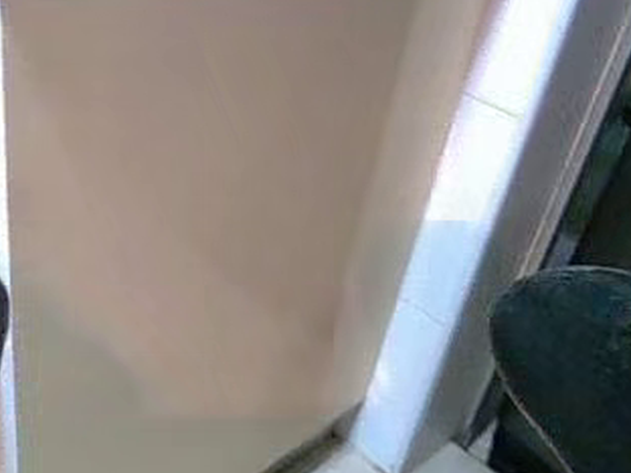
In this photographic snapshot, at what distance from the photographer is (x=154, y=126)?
0.57 meters

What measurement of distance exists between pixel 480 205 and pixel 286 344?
0.841 ft

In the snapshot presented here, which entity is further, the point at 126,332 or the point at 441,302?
the point at 441,302

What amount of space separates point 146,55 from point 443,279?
52.7 cm

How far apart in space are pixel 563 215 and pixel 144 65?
2.061 feet

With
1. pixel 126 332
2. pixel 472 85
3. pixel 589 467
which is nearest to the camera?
pixel 589 467

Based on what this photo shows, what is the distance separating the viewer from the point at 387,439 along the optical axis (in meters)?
1.10

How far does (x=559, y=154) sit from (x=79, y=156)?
0.58m

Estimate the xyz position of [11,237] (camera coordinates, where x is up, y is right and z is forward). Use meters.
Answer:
(-0.001, -0.201, 0.521)

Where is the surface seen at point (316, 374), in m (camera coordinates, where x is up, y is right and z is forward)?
(-0.163, 0.000, 0.967)

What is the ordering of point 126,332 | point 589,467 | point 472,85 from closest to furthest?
point 589,467, point 126,332, point 472,85

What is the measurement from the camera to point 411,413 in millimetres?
1061

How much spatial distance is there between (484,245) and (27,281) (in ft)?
1.75

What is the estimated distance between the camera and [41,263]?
55.4 centimetres

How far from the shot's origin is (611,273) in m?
0.09

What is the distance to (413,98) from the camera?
0.83 m

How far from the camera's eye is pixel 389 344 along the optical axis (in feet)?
3.43

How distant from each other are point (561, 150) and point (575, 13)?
6.83 inches

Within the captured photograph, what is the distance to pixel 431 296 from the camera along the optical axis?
0.98 meters

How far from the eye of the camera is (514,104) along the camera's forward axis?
853 millimetres

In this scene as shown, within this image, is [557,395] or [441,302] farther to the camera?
[441,302]

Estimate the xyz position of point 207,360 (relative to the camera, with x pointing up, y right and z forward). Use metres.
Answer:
(-0.121, -0.105, 0.788)
